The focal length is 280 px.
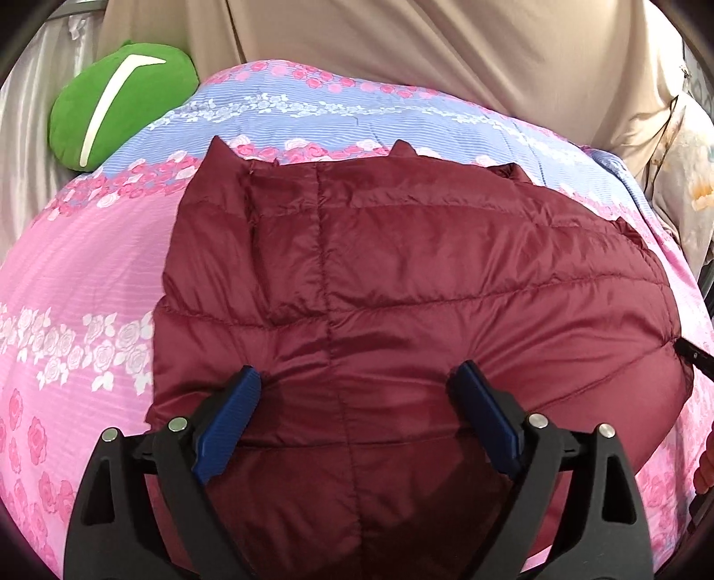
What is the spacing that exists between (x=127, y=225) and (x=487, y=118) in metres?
0.645

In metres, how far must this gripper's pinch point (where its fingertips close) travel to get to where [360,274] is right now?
0.045

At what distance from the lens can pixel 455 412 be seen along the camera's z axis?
0.108 m

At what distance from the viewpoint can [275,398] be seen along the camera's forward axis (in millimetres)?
111

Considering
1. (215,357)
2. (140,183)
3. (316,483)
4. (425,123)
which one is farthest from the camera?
(425,123)

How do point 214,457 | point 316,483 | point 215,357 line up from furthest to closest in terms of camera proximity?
point 215,357 > point 316,483 > point 214,457

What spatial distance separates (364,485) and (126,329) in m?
0.165

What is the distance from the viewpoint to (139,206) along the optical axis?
0.223 meters

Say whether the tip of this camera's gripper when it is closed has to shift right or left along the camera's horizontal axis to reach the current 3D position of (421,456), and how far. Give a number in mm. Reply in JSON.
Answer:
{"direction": "right", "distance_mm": 27}

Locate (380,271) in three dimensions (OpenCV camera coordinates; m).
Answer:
(0.012, -0.011, 0.133)

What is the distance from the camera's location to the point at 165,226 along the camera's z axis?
0.202m

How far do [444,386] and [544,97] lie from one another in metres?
0.759

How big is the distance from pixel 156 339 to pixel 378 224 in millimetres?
132

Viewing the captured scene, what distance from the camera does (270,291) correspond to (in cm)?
12.9

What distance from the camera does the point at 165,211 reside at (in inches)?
8.56

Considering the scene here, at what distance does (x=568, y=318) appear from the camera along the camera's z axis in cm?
13.8

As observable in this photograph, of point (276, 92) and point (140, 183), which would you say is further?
point (276, 92)

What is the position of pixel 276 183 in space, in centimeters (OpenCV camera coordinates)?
(-5.5, -7.6, 17.1)

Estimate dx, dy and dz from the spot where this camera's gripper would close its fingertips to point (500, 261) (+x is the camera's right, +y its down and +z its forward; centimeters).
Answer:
(8.4, -5.4, 1.3)

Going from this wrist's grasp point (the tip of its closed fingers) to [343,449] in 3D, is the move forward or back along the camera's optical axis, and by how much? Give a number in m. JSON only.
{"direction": "back", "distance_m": 0.032}

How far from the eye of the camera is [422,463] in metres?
0.094

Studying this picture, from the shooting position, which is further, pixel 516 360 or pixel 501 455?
pixel 516 360

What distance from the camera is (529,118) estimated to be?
0.502m

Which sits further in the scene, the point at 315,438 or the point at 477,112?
the point at 477,112

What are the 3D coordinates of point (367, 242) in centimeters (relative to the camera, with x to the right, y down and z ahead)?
(0.6, -2.7, 14.1)

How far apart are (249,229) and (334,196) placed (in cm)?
5.6

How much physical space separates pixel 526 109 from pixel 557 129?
0.131m
